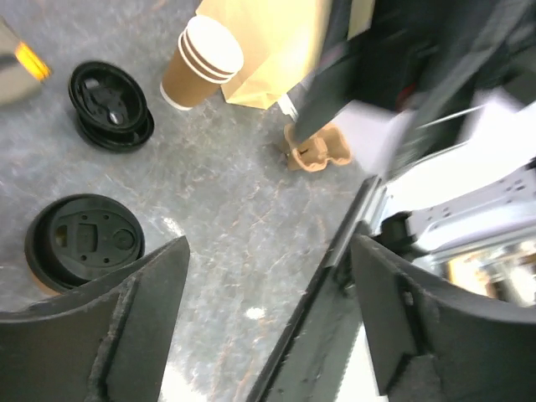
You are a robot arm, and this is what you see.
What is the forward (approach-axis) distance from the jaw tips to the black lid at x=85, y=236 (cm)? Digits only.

6.5

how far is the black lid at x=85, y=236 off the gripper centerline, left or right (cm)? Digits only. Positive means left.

14.9

